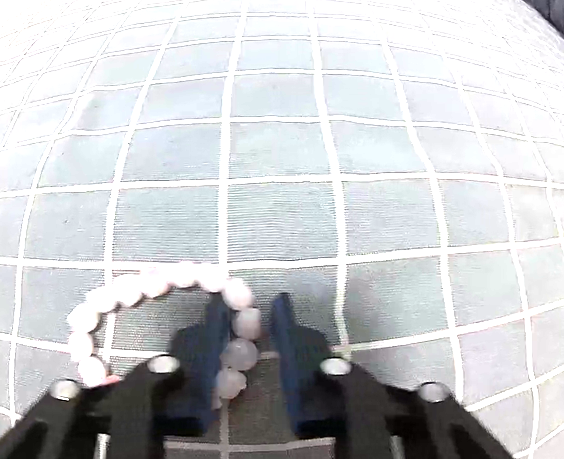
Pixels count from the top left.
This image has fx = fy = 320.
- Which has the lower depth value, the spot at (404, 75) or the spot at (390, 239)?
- the spot at (390, 239)
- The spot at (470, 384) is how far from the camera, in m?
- 0.111 meters
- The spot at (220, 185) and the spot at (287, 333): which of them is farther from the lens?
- the spot at (220, 185)
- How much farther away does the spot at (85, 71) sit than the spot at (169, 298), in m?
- 0.050 meters
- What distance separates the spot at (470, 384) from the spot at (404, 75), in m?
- 0.176 meters
